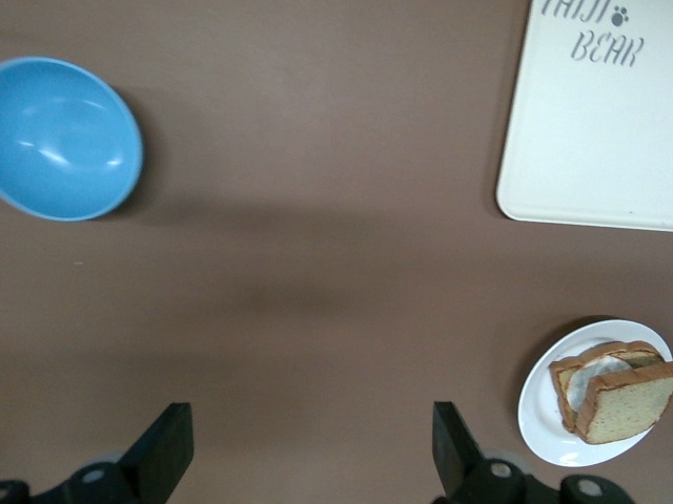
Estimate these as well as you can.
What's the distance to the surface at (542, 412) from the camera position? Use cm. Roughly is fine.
Close to 55 cm.

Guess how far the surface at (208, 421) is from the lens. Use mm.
Close to 492 mm.

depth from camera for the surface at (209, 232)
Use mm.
Estimated at 433 mm.

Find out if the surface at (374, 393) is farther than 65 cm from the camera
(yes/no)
No.

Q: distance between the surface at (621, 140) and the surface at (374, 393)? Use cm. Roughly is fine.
Around 42 cm, point to point.

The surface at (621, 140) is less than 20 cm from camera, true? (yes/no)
No.

